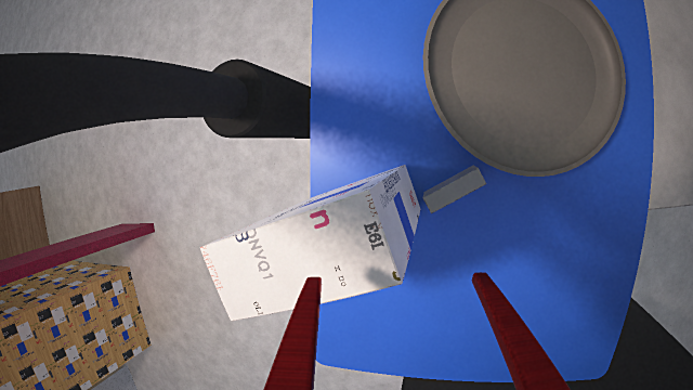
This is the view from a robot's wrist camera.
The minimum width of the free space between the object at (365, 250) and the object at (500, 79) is 5.4 centimetres.
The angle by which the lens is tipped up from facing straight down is 17 deg.
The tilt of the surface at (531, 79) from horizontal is 0 deg.
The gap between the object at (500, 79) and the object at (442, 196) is 0.7 centimetres.
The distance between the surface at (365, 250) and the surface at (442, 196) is 15.9 centimetres.
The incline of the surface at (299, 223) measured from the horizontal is 0 deg.
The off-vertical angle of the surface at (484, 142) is 67 deg.
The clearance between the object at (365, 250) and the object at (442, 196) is 0.9 centimetres.
